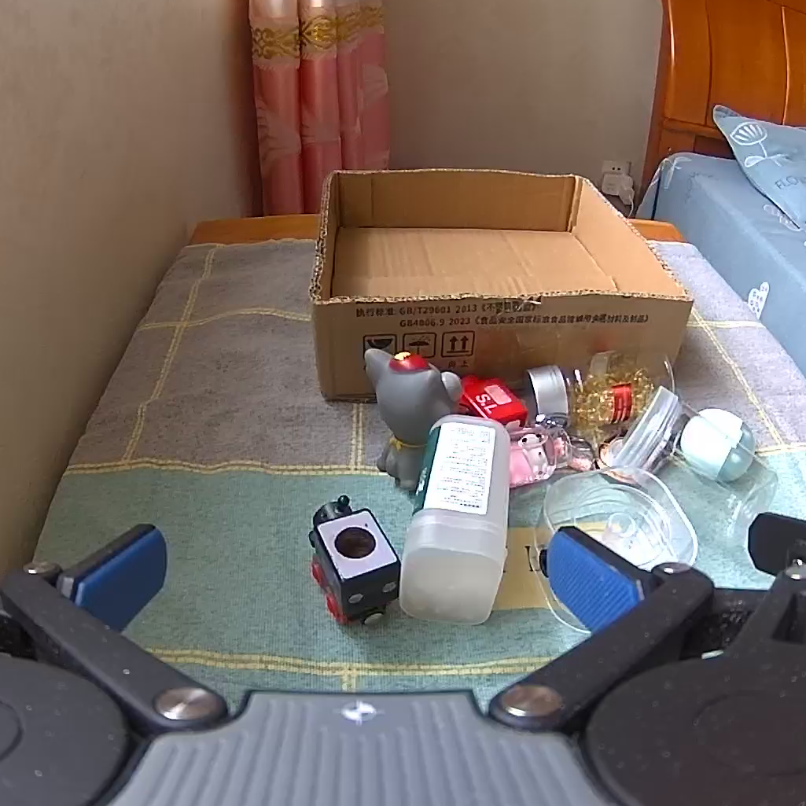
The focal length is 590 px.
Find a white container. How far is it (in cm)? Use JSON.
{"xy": [454, 543], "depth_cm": 22.7}
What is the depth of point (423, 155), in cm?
146.9
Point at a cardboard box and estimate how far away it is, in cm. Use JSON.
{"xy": [472, 270], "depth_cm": 49.1}
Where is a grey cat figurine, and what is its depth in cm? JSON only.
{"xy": [414, 394], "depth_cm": 29.4}
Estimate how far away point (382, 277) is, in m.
0.475
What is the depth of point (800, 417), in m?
0.355
